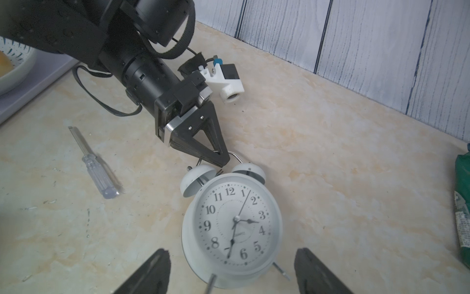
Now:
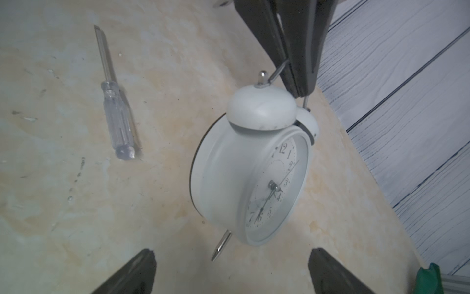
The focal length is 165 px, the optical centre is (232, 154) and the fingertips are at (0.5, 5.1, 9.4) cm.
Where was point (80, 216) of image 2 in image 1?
[97, 243]
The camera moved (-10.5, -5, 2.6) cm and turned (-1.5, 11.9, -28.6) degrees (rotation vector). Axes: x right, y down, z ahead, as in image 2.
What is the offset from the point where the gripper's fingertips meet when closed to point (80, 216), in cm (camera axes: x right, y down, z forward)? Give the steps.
In image 1: (97, 243)
Lens distortion: small
Corrected for the turn = (97, 243) rotated by (1.5, -11.9, 28.6) degrees = (-6, 156)
Disparity in x = -6 - 80 = -86 px
Pixels from centre = -6 - 232 = -238 px
Depth = (focal length * move right - pixels from centre * move ahead) / disparity = (165 * (-10.5) - (-238) * 2.6) / (-86) = (-1732.5 - (-618.8)) / (-86) = -1113.7 / (-86) = 13.0 cm
Right of the camera ~ -12.0 cm
Down from the camera ~ 4.5 cm
Offset = (right, down, depth) - fingertips = (-12.0, 4.5, 13.0) - (0.5, 5.1, 9.4) = (-12.5, -0.6, 3.6) cm
Between the fingers? no
